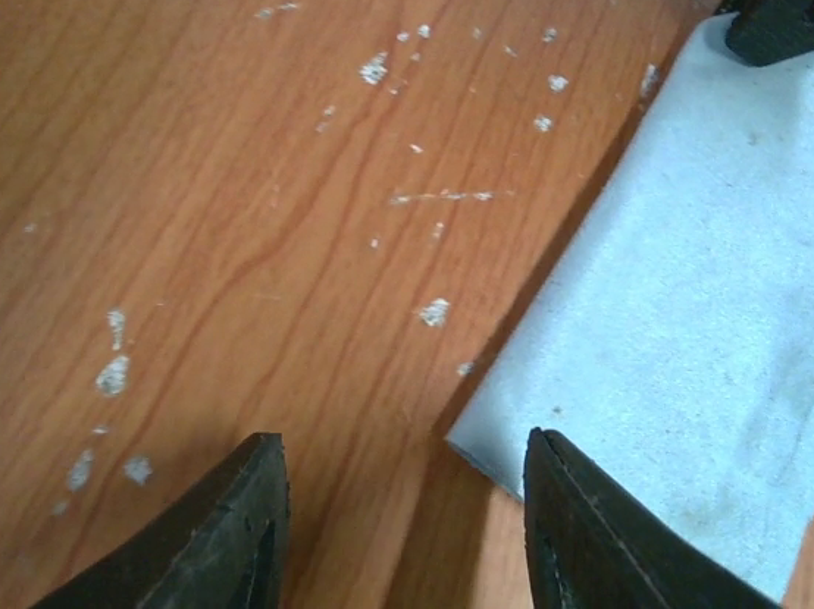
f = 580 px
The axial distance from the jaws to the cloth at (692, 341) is 3.1 cm.
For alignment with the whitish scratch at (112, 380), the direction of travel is left.
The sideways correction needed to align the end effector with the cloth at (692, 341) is 6.1 cm to the right.
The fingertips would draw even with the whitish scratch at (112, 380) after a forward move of 1.0 cm.
